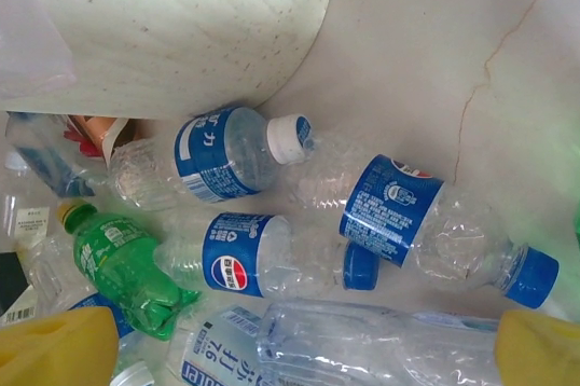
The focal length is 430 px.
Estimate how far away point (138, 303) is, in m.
0.322
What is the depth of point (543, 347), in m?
0.077
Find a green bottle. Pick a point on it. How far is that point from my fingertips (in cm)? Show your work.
Where the fingertips would meet: pixel (307, 329), depth ≈ 9.4 cm
Green bottle: pixel (112, 247), depth ≈ 33.9 cm
Forward = object depth − fingertip depth = 33.9 − 9.4 = 24.5 cm
Right of the fingertips ≈ -15.3 cm
Down from the fingertips ≈ 2.2 cm
Straight-line distance = √(forward² + right² + down²) = √(24.5² + (-15.3)² + 2.2²) = 29.0 cm
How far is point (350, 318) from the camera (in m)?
0.247
